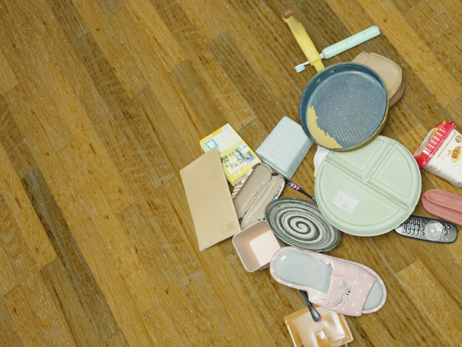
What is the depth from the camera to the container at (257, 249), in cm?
106.2
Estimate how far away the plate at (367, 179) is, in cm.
100.1
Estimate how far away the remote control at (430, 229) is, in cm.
104.4
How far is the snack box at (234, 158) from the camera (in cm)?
113.9
